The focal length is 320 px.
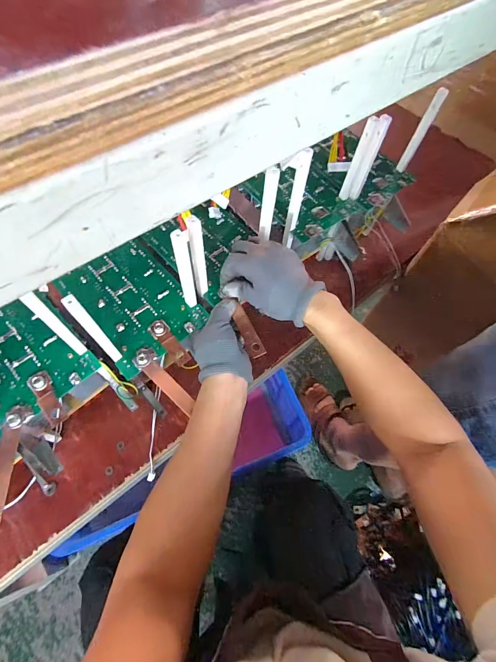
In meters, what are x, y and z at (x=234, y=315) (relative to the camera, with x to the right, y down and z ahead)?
(-0.018, -0.020, 0.424)

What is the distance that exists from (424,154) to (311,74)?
0.936 meters

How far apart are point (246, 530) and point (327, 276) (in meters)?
0.692

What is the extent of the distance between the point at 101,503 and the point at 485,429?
0.508 metres

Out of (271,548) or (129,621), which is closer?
(129,621)

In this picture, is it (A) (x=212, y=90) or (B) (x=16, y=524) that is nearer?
(A) (x=212, y=90)

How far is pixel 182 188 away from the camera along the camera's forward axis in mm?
140

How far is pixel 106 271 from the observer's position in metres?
0.449

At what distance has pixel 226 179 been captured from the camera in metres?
0.153

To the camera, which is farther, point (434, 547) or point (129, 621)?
point (434, 547)

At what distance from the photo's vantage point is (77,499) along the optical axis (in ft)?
1.563

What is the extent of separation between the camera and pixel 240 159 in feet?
0.489

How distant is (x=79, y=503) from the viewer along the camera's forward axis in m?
0.476

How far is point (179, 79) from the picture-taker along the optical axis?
0.109 meters

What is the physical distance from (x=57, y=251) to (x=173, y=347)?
27.7 cm

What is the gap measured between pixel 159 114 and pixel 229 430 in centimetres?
31.6

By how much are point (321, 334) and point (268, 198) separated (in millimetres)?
185

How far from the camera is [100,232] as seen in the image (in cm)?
12.8

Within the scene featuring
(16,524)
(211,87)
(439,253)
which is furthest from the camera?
(439,253)

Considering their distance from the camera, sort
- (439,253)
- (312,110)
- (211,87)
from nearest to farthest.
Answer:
(211,87), (312,110), (439,253)

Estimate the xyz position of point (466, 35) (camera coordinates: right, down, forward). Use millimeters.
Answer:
(137, -185, 201)

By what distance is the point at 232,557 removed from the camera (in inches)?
32.47

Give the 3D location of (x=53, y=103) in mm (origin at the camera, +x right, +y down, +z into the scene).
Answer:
(-54, -64, 90)
